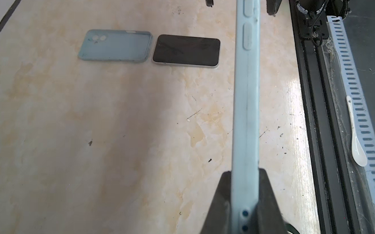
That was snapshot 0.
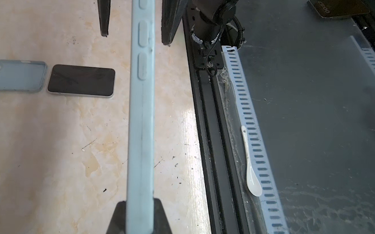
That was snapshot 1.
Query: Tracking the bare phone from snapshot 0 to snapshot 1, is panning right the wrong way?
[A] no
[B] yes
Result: B
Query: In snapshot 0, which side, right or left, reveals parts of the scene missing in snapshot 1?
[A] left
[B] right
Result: A
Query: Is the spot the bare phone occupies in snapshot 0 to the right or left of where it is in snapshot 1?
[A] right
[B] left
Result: A
